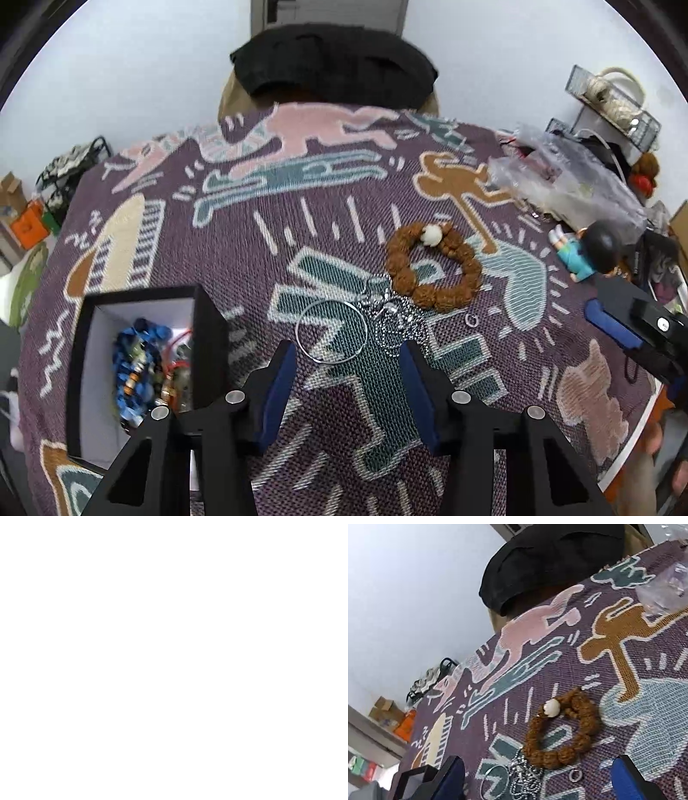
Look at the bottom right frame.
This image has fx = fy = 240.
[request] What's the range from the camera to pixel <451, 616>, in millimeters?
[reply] 1847
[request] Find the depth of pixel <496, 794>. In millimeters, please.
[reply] 246
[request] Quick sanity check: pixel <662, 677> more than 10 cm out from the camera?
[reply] yes
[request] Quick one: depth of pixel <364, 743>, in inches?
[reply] 101.0
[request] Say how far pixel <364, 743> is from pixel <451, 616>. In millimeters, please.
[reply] 2201
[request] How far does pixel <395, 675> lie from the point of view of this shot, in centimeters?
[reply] 220.1
